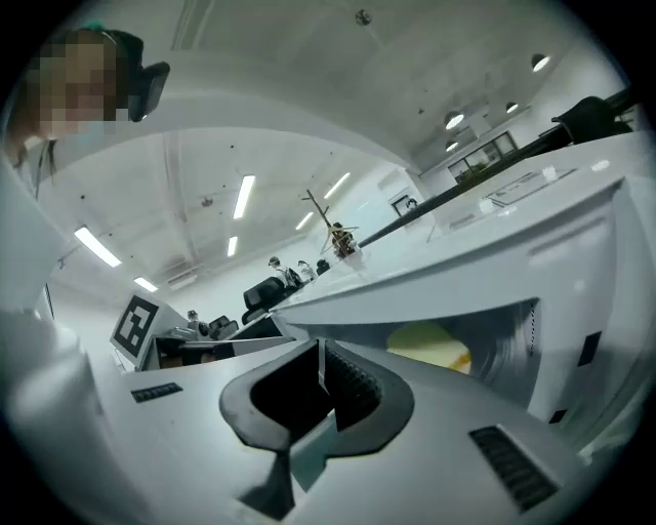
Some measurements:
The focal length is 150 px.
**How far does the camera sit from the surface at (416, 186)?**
3.60 metres

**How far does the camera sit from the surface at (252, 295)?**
1.12 metres

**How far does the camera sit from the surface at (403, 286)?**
0.08 metres

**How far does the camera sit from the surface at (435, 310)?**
0.07 metres

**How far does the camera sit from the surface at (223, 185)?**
2.56 metres

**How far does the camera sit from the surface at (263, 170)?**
2.84 metres

